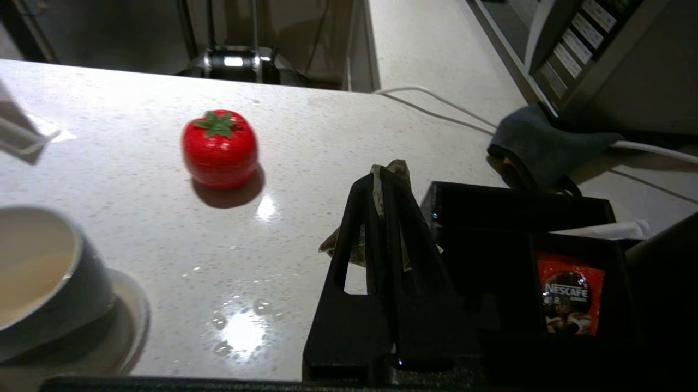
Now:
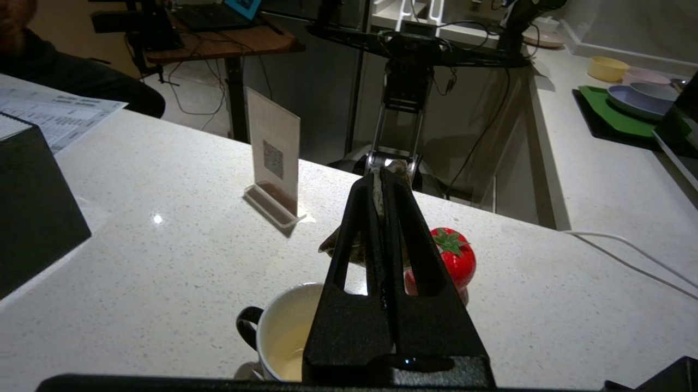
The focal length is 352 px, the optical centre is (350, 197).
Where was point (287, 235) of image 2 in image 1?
[31, 162]
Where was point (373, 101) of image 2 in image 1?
out of view
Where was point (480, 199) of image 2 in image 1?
[342, 85]
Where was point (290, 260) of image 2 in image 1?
[38, 190]
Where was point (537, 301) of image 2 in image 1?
[339, 167]
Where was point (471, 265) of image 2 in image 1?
[249, 145]
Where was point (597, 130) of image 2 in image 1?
out of view
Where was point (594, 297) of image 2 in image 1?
[396, 151]
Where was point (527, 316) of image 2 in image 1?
[327, 184]
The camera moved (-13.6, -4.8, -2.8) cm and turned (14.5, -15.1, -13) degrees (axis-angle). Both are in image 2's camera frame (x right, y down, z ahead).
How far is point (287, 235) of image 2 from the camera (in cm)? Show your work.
Same point in image 1: (31, 162)
Lens distortion: small
With the camera's turn undone = (31, 162) rotated by (-14.5, 15.1, 13) degrees = (176, 200)
Shift in x = 176 − 287 = -111 px
Pixels from centre = 176 − 350 = -174 px
Depth = (focal length × move right − pixels from centre × move ahead) / shift = (352 × (-13.6) − (-174) × (-2.8)) / (-111) = (-4787.2 − 487.2) / (-111) = -5274.4 / (-111) = 47.5 cm
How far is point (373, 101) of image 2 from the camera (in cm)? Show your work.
Same point in image 1: out of view, so can't triangulate
Depth ≈ 163.0 cm
